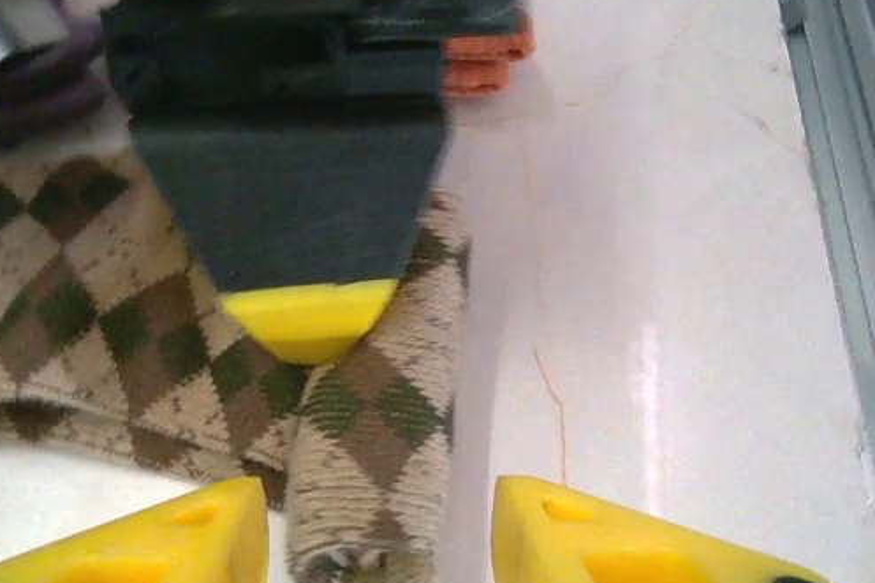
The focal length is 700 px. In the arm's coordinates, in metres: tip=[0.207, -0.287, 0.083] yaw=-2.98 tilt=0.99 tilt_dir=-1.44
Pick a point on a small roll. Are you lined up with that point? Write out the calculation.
Small roll: at (368, 511)
Going straight down, the gripper lands at: (369, 557)
Offset right in the image ~ 0.000 m
Offset up in the image ~ 0.007 m
Image right, in the arm's axes = (cos(yaw), sin(yaw)) = (cos(-2.98), sin(-2.98)) = (-0.987, -0.161)
Image up, in the arm's axes = (-sin(yaw), cos(yaw)) = (0.161, -0.987)
Move = offset right * image right + offset up * image up = 0.000 * (-0.987, -0.161) + 0.007 * (0.161, -0.987) = (0.001, -0.007) m
Target = tip + move = (0.207, -0.287) + (0.001, -0.007) = (0.208, -0.294) m
Distance to move = sqrt(0.001**2 + (-0.007)**2) = 0.007 m
Lined up (within 0.02 m)? 0.007 < 0.02, so yes
